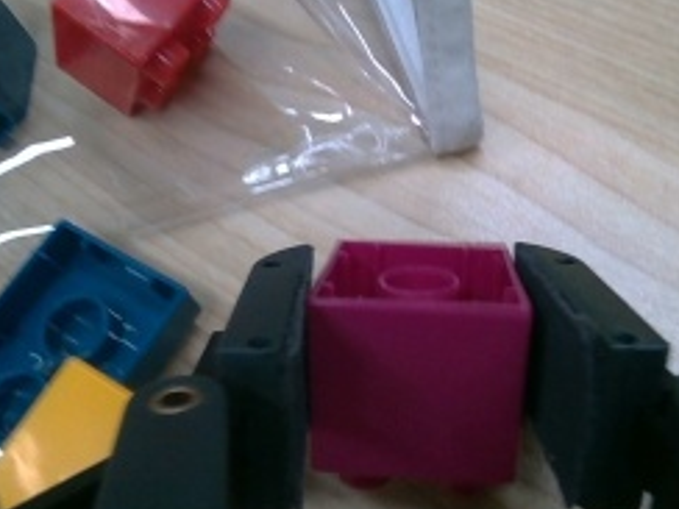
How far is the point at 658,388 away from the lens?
6.3cm

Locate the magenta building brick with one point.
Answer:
[418,362]

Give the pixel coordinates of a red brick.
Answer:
(140, 6)

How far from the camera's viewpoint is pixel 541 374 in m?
0.076

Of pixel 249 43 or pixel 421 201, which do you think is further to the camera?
pixel 249 43

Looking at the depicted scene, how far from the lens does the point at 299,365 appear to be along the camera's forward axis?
2.72 inches

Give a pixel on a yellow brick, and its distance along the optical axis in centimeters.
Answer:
[57,440], 8.0 centimeters

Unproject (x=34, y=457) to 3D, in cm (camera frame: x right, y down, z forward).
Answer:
(-3.9, 2.6, 7.9)

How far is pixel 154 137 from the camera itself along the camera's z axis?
14.0 centimetres

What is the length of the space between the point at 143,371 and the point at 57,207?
49mm

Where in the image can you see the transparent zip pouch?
(441,43)

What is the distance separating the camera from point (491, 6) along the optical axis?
0.146 metres

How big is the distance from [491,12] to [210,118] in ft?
0.237

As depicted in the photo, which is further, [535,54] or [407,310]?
[535,54]

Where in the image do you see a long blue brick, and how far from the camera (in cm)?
[23,388], 10.8 cm

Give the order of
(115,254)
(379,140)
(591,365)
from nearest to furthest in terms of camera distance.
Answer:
(591,365)
(115,254)
(379,140)

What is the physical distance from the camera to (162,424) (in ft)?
0.194

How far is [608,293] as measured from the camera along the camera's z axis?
0.239 feet

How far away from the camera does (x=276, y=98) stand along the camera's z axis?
140 millimetres

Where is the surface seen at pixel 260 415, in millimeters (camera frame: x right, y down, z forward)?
(-8, 17, 65)

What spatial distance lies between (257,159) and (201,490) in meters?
0.093
